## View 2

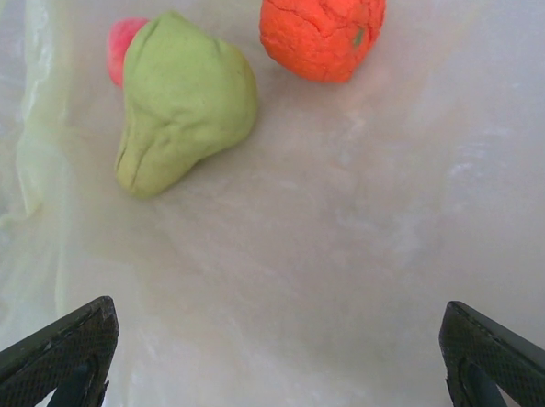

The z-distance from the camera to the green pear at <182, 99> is 154 mm.
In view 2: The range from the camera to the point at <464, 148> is 176 mm.
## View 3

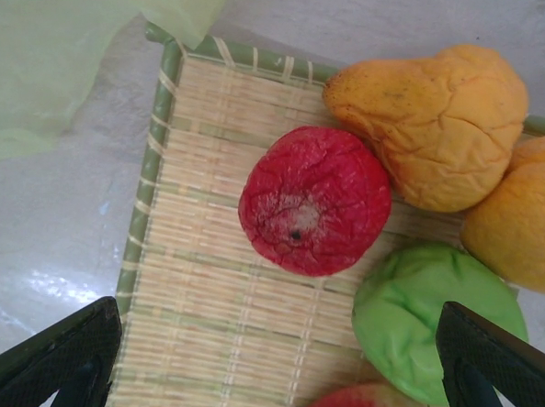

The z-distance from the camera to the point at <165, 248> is 197 mm.
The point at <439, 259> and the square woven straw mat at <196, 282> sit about 123 mm from each other.
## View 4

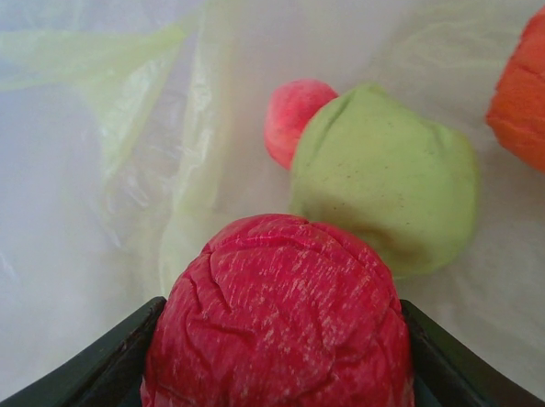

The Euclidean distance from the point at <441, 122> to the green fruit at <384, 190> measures 79 mm.
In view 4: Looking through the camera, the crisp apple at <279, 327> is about 70 mm away.
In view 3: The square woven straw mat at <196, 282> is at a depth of 199 mm.
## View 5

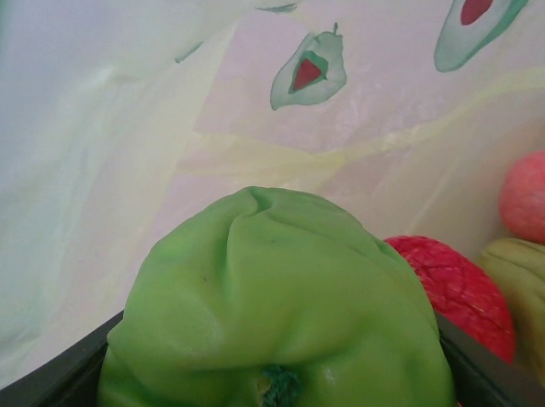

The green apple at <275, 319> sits 66 mm from the camera.
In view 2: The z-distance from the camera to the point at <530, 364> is 64 mm.
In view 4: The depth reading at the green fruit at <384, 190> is 108 mm.
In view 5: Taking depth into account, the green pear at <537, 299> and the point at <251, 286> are 121 mm apart.
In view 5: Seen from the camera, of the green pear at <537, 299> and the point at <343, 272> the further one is the green pear at <537, 299>.
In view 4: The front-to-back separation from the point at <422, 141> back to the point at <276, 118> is 49 mm.
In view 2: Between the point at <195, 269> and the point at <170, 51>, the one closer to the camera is the point at <170, 51>.
